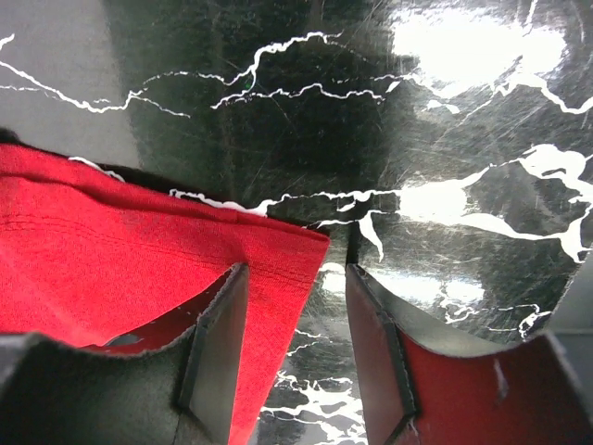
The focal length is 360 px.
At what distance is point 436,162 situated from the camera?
4.78 inches

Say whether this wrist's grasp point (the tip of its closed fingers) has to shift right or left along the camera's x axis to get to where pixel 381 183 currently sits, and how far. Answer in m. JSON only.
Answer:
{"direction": "right", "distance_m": 0.030}

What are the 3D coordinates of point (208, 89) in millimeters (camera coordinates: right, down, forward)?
(-30, -44, 116)

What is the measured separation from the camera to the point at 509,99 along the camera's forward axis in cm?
10.8

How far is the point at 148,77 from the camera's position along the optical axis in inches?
4.54

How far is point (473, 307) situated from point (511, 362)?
0.417 feet

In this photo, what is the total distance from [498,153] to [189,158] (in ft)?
0.345

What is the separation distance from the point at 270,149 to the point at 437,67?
5.8 cm

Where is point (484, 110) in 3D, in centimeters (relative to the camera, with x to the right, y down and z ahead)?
(5.7, -3.6, 11.1)

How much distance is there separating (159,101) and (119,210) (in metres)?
0.047

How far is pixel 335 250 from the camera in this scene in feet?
0.477

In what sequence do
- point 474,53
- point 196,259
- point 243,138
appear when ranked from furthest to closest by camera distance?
point 196,259, point 243,138, point 474,53

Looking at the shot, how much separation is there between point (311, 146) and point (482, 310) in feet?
0.337

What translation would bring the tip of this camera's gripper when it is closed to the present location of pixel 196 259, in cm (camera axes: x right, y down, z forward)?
(-4.1, -0.6, 0.1)

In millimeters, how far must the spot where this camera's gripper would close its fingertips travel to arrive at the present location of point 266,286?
15

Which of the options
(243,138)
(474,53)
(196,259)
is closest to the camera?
(474,53)

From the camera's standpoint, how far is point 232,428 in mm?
218

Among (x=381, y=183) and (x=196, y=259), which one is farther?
(x=196, y=259)

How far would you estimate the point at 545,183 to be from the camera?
122 mm

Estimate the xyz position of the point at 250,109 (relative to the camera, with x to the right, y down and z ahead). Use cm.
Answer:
(-1.6, -3.8, 11.8)

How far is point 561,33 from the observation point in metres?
0.098

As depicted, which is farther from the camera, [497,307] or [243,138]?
[497,307]

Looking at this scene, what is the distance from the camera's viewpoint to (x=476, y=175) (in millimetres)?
122

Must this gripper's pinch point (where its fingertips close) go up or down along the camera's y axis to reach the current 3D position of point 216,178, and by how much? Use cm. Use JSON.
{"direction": "up", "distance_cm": 3.7}

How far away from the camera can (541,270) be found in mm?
141

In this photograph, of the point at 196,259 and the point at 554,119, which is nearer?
the point at 554,119

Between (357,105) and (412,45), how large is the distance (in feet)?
0.074
